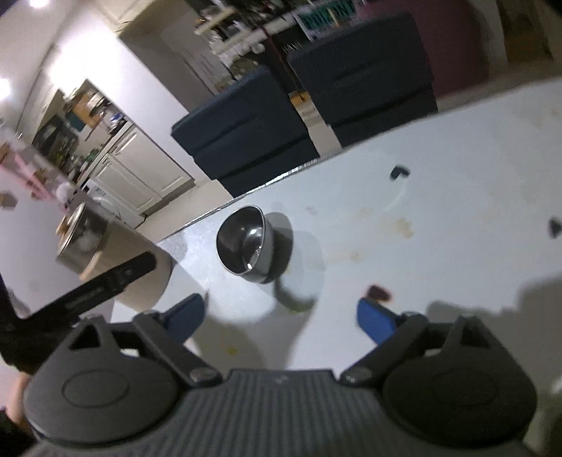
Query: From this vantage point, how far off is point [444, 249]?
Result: Approximately 24.7 cm.
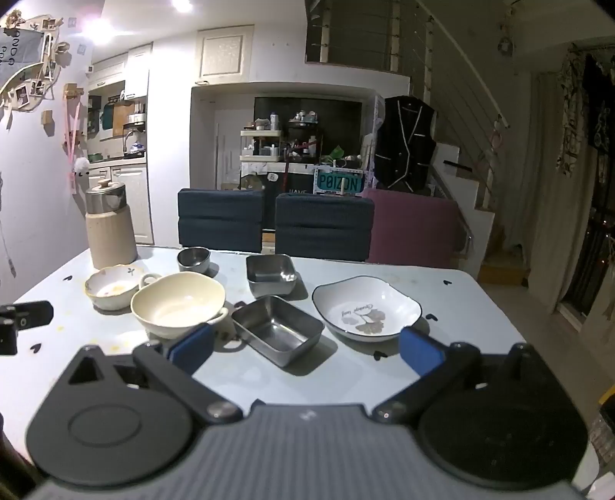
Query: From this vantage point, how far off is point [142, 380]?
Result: Approximately 7.7 cm.
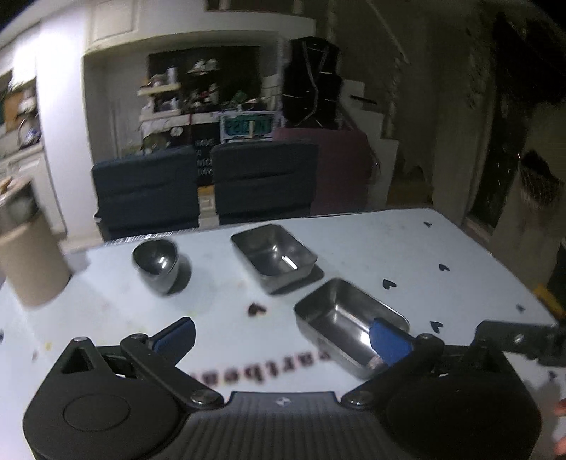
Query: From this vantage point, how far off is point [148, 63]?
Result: Approximately 154.9 cm.
